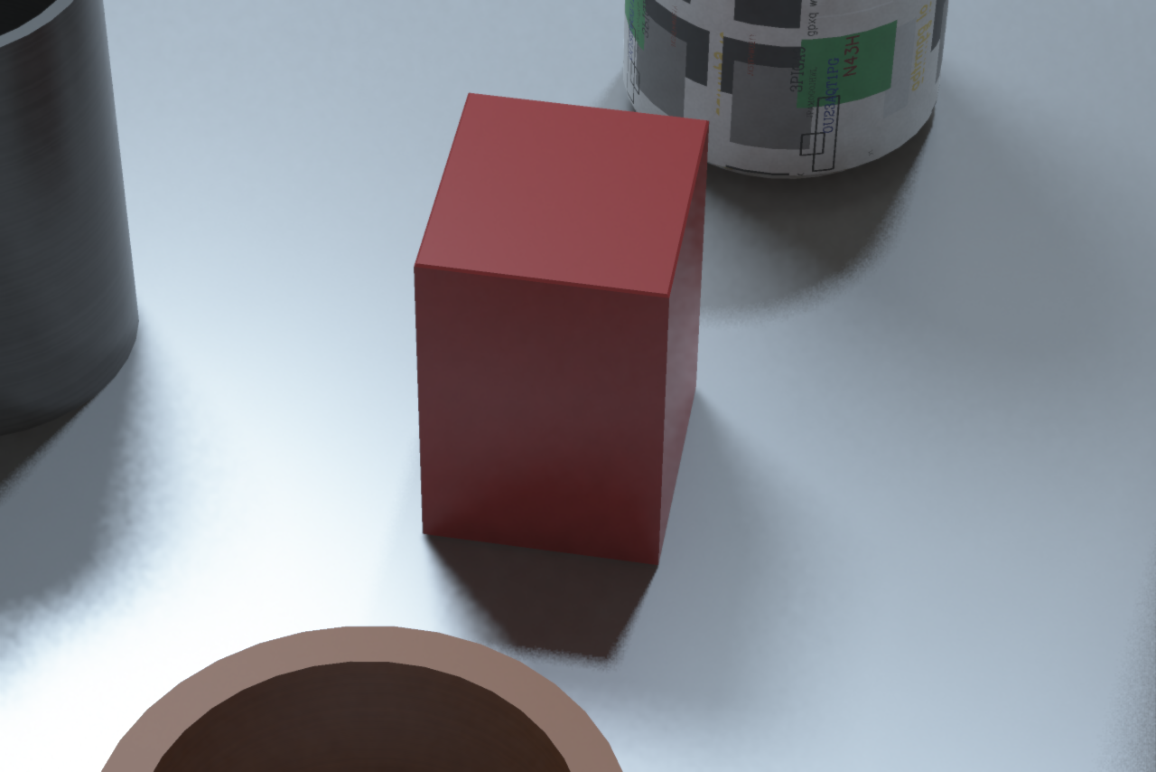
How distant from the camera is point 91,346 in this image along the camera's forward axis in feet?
2.228

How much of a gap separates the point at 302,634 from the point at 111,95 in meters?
0.140

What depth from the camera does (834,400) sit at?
69.0cm

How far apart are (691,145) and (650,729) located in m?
0.114

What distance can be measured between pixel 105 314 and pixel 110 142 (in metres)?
0.039

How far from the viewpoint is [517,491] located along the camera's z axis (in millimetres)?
646

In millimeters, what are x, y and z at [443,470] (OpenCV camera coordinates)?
(-27, 17, 645)

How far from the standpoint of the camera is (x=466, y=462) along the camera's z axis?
643 millimetres

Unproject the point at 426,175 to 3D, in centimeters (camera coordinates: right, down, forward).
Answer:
(-3.5, -4.8, 74.2)

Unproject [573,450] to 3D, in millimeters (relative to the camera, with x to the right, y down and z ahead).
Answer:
(-1, 13, 635)

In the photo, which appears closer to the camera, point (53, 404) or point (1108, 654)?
point (1108, 654)

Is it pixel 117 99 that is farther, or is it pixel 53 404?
pixel 117 99

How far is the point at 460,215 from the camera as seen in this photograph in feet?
2.031

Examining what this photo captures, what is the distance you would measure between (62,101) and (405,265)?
10.9 cm

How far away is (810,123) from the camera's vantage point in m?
0.723

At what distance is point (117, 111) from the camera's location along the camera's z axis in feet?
2.484

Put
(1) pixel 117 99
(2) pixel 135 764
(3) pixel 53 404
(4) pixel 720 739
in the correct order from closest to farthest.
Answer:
(2) pixel 135 764 < (4) pixel 720 739 < (3) pixel 53 404 < (1) pixel 117 99

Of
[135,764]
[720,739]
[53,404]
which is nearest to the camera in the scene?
[135,764]

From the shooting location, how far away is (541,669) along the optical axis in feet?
2.080

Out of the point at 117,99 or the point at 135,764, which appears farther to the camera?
the point at 117,99

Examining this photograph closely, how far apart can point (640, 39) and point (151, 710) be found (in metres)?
0.235

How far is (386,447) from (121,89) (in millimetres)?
136

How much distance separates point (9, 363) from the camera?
26.24 inches
